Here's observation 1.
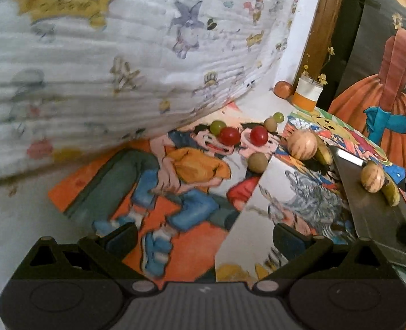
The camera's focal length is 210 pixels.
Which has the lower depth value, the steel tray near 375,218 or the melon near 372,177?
steel tray
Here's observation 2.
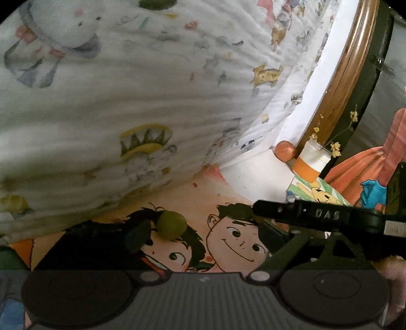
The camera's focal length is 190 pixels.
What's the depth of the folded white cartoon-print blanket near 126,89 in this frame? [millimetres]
72
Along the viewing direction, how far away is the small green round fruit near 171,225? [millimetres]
155
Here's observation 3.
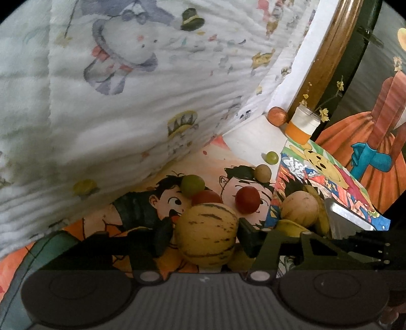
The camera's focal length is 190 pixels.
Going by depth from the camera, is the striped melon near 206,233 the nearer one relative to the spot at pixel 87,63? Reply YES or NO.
NO.
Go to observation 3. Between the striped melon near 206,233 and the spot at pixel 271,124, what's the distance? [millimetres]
512
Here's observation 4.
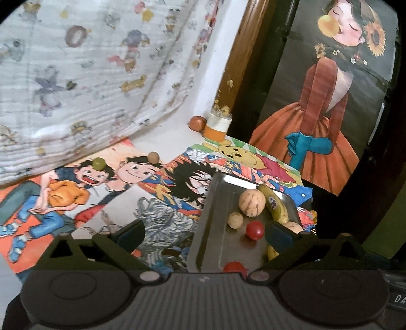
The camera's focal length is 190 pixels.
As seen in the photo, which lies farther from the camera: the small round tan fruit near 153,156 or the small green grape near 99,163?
small round tan fruit
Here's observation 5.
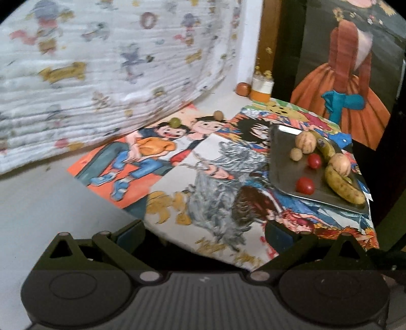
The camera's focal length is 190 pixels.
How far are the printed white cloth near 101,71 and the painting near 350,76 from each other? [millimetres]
1066
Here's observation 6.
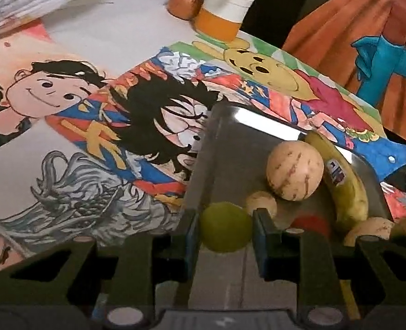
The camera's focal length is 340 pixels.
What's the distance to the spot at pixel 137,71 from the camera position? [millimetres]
386
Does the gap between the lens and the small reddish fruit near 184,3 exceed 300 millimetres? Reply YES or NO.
YES.
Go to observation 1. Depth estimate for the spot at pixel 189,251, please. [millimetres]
160
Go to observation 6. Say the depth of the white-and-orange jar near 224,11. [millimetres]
545
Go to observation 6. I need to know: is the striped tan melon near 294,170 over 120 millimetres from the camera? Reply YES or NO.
YES.
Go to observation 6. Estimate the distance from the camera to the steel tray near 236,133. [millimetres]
359
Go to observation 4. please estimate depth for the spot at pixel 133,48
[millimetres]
275
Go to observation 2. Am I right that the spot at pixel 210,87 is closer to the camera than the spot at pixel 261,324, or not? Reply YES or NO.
NO.
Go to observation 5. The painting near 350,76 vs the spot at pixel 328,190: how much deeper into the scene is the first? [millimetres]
352
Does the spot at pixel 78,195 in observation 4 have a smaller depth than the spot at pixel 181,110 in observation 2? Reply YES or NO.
NO.
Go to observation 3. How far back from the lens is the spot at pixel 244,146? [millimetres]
359
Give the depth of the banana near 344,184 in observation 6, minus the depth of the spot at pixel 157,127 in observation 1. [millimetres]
67
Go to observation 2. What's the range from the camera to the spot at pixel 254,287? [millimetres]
53
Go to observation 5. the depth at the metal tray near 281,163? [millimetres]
352
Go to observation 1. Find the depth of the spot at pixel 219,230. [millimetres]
183
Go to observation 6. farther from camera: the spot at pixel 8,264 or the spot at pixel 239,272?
spot at pixel 239,272
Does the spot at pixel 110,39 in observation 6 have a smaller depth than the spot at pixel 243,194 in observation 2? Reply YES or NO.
NO.
